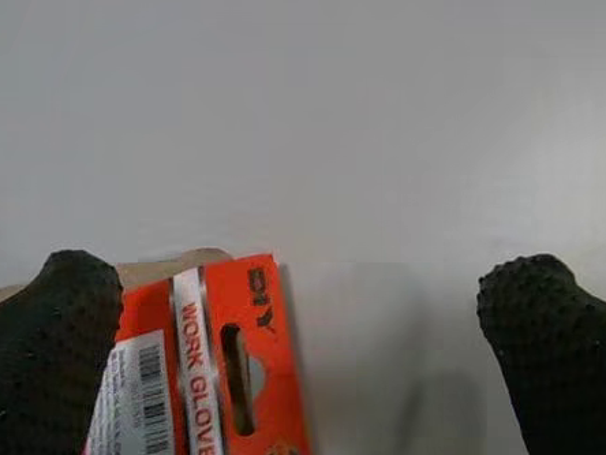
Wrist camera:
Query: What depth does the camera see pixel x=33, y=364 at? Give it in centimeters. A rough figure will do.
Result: 6 cm.
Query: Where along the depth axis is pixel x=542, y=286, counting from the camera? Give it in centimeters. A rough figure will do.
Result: Estimated at 8 cm.
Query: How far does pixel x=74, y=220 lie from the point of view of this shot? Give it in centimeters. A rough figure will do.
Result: About 15 cm.
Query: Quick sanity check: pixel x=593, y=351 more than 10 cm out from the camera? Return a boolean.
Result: false
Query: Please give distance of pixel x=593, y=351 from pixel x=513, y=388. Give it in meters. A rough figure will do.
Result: Around 0.02 m, point to point.
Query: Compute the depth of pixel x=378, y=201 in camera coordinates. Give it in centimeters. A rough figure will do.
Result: The camera is 14 cm from pixel x=378, y=201.
